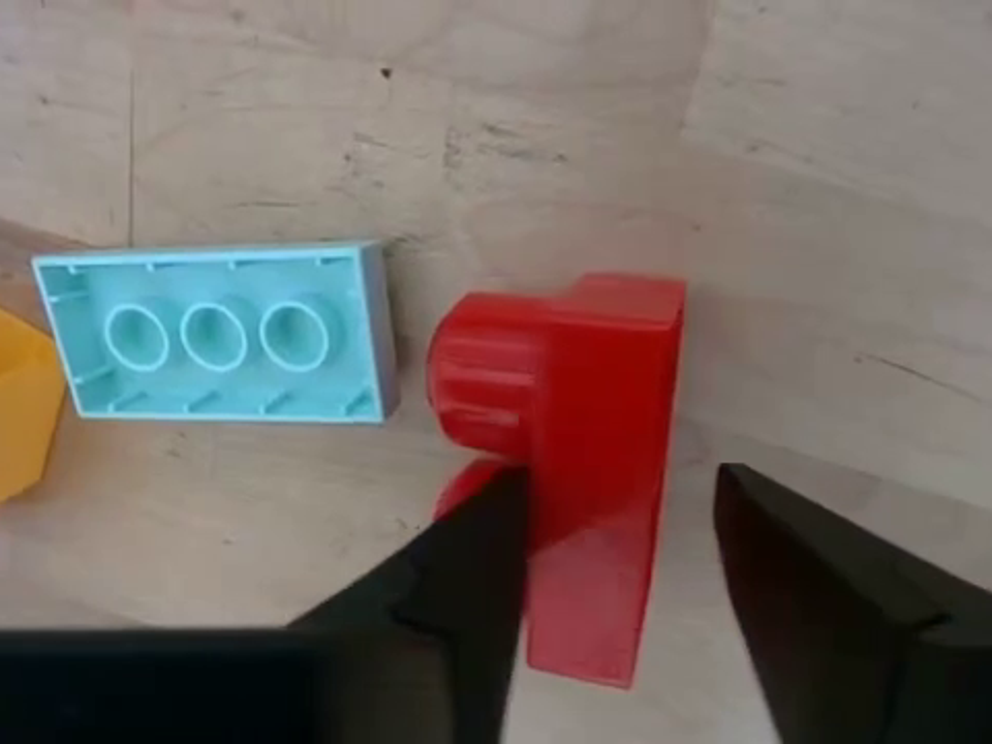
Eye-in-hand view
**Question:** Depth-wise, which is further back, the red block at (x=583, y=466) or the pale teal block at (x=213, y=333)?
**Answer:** The pale teal block

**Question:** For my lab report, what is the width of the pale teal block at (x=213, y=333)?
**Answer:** 3.1 cm

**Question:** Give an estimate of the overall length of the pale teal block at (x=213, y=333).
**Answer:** 6.4 cm

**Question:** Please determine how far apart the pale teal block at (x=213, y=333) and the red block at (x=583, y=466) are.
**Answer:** 7.3 cm

